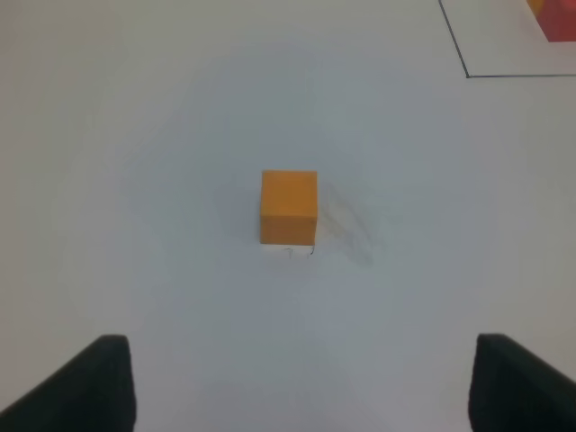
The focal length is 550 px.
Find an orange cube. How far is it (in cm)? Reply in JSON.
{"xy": [289, 200], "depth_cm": 36.3}
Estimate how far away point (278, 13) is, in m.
0.555
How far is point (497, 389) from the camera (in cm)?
10.7
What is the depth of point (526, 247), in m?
0.398
